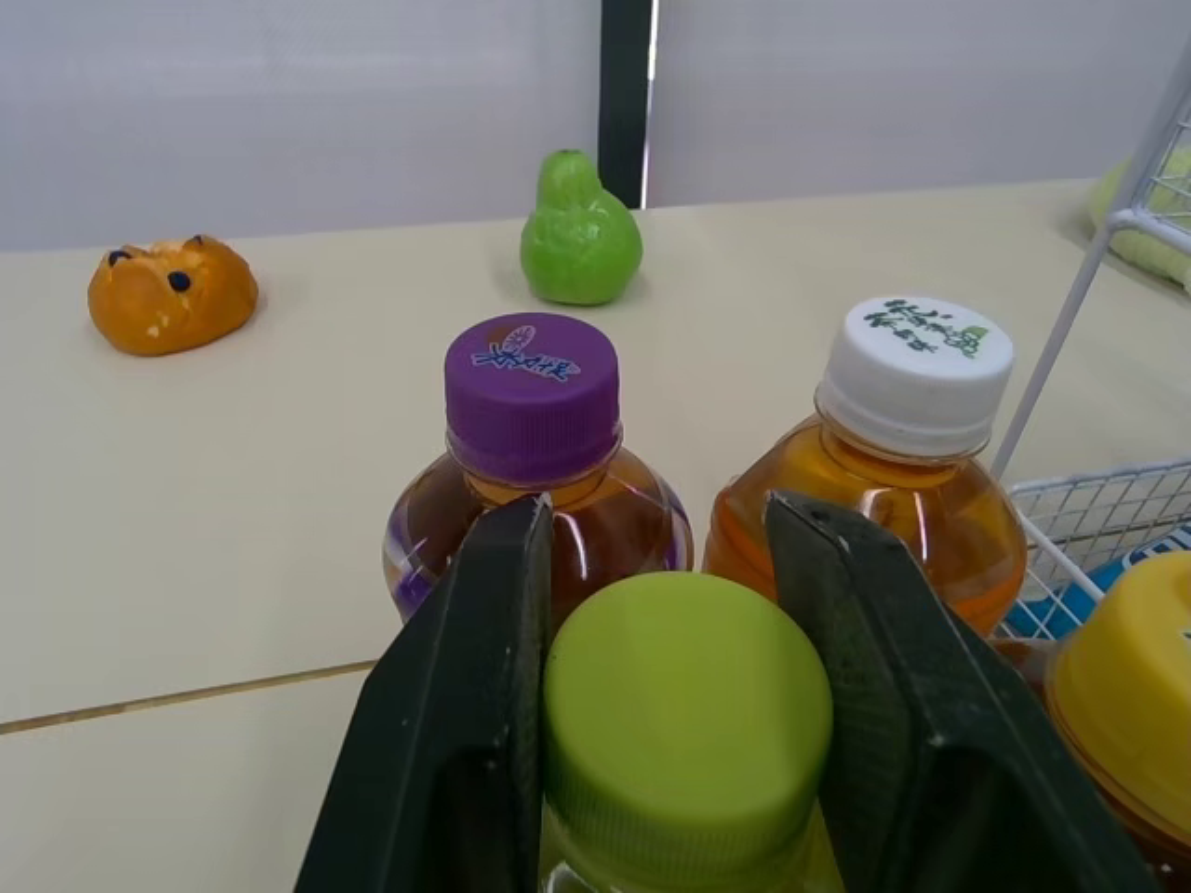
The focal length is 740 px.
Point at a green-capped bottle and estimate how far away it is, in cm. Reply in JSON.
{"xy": [687, 715], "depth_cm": 7.1}
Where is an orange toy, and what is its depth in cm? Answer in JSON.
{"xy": [173, 296], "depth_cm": 38.7}
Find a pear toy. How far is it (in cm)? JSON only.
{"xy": [579, 240], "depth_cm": 42.2}
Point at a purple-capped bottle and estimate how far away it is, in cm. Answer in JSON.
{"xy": [531, 399], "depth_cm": 11.2}
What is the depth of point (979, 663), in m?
0.065
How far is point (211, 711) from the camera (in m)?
0.232
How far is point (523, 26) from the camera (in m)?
0.637
